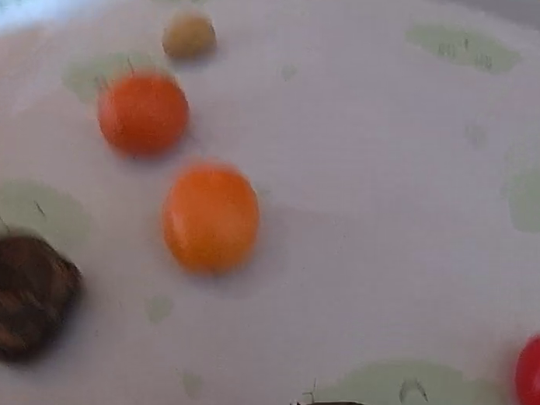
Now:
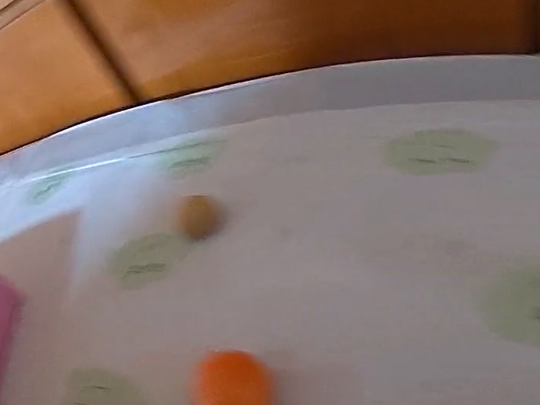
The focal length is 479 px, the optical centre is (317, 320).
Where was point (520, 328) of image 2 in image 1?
[537, 227]
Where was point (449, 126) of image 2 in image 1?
[476, 29]
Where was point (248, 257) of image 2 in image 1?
[240, 88]
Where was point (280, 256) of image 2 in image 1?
[279, 94]
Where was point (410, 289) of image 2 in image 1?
[425, 158]
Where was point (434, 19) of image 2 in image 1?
out of view
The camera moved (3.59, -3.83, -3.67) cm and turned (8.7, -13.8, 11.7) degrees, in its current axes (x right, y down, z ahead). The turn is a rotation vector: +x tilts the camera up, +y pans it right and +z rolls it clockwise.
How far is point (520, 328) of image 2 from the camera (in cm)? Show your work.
Same point in image 1: (537, 227)
Lens distortion: too large to triangulate
Estimated depth ≈ 19.7 cm
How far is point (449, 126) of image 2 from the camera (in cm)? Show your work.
Same point in image 1: (476, 29)
Lens distortion: too large to triangulate
Estimated depth ≈ 27.3 cm
